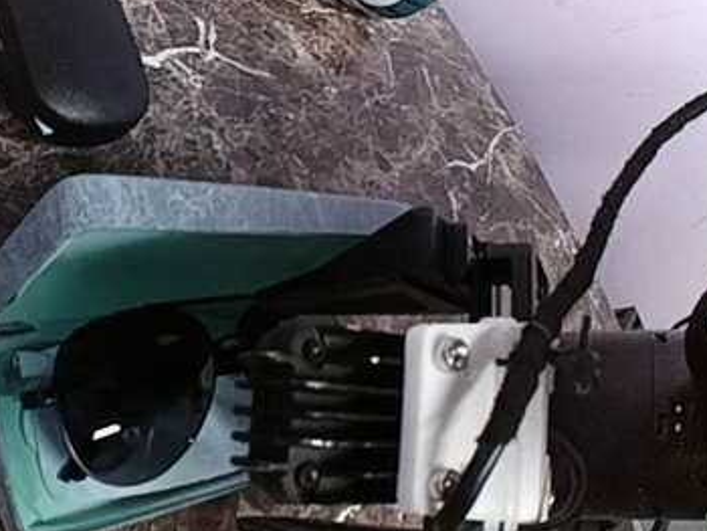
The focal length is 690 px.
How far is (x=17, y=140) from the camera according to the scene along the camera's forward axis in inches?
9.60

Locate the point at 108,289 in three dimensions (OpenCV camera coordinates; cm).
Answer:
(-7.2, 0.7, 19.5)

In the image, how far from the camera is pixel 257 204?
200 millimetres

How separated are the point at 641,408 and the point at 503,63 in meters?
0.629

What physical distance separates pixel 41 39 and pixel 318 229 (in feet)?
0.416

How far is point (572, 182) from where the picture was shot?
2.428 ft

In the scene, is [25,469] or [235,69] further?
[235,69]

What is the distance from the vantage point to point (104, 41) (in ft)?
0.836

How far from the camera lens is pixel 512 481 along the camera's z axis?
0.169 metres

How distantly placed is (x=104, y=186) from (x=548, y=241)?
511 millimetres

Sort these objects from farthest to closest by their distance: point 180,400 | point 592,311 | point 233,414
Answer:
1. point 592,311
2. point 233,414
3. point 180,400

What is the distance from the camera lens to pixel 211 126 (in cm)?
33.4

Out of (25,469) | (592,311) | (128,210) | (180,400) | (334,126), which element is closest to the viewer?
(128,210)

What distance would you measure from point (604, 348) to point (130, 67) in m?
0.204

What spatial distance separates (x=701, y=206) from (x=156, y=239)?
0.667 metres

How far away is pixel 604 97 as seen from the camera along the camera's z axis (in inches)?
27.54

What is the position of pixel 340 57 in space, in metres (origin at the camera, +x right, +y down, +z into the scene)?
(-0.006, -0.142, 0.463)

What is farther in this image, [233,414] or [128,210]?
[233,414]

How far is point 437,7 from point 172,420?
569 millimetres

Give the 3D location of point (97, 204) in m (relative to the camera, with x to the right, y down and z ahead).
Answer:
(-0.060, -0.015, 0.155)

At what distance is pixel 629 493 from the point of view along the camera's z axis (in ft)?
0.580

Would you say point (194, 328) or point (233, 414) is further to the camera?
point (233, 414)

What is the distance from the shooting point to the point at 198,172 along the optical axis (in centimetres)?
31.3
